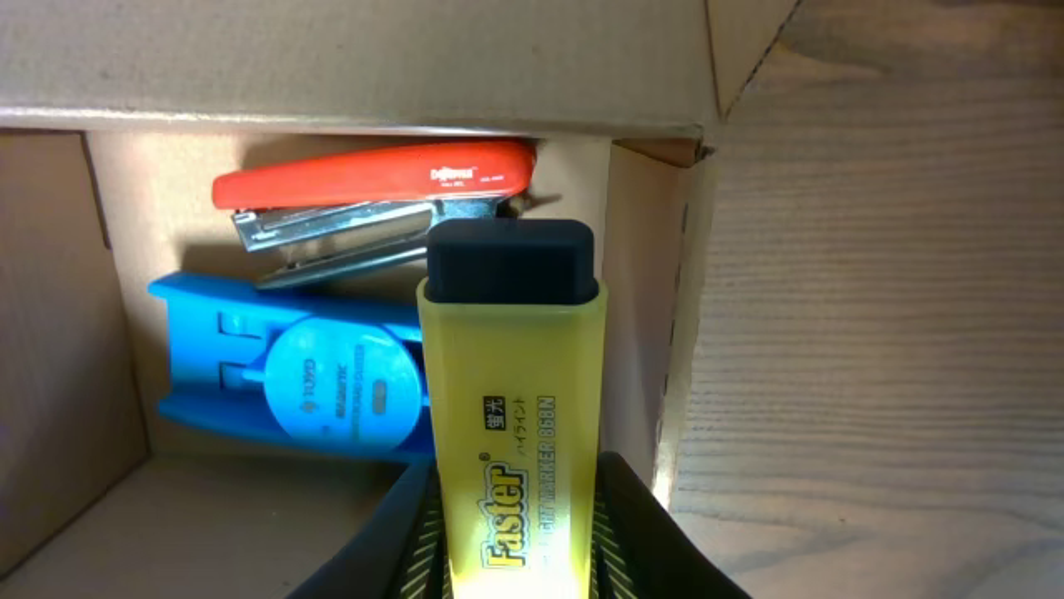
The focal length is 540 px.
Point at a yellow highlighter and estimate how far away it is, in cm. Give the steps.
Position in the image: (511, 293)
Endpoints: (431, 409), (599, 409)
Size in pixels = 599 - 431 = 168 px
True size ≈ 2.3 cm
Distance from the camera = focal length · true size / size in pixels = 540 · 2.3 / 168 = 7.4 cm
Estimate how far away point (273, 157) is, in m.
0.185
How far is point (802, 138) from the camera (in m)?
0.179
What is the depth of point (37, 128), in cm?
16.9
